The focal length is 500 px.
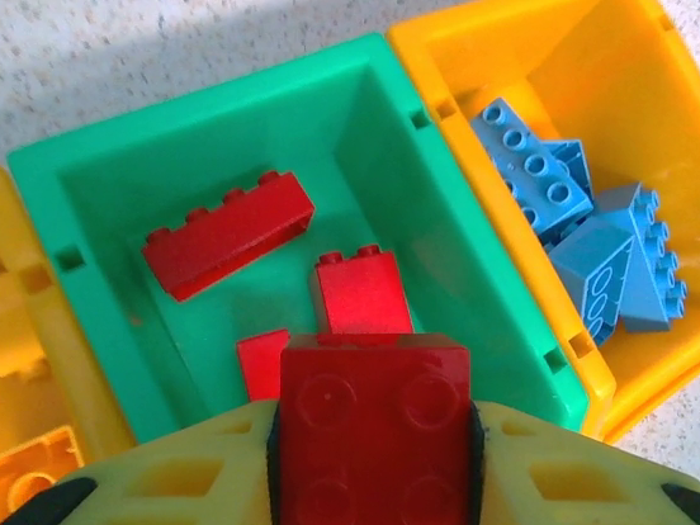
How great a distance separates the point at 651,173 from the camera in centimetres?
22.1

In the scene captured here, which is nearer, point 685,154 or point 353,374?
point 353,374

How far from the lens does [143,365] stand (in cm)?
13.0

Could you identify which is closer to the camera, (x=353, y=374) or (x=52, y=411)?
(x=353, y=374)

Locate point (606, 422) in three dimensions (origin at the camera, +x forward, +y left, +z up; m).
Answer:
(0.189, -0.100, -0.062)

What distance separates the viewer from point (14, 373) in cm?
19.2

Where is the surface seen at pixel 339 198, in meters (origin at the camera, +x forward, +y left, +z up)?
(0.230, 0.005, 0.030)

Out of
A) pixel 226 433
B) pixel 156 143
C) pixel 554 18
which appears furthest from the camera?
pixel 554 18

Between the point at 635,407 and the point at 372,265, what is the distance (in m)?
0.129

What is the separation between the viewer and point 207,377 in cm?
20.4

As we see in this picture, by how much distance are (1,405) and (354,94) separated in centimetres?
17.6

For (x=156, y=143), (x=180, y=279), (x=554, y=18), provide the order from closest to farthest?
(x=156, y=143), (x=180, y=279), (x=554, y=18)

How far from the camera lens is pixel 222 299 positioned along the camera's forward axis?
21.1 centimetres

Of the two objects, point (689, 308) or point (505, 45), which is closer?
point (505, 45)

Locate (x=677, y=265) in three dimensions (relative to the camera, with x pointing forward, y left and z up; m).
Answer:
(0.226, -0.155, -0.002)

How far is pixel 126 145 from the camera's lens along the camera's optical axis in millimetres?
142

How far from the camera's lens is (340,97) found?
175 mm

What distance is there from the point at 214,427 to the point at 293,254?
145 mm

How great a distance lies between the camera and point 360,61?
0.161 m

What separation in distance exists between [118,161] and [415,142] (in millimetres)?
91

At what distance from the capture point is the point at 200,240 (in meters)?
0.184

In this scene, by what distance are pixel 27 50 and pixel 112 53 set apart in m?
0.035

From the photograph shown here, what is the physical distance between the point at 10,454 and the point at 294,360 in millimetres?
123
